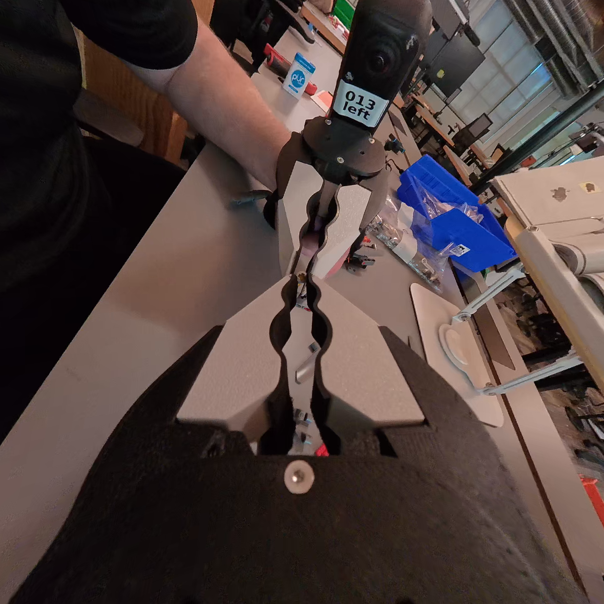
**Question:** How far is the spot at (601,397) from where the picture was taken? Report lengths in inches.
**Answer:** 127.1

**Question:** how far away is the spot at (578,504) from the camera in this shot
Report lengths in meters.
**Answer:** 0.402

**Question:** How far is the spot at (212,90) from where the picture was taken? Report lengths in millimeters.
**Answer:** 309

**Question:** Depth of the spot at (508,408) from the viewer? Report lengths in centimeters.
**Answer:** 43.5

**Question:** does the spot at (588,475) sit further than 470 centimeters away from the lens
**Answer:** No

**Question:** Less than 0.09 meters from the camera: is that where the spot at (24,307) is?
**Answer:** No

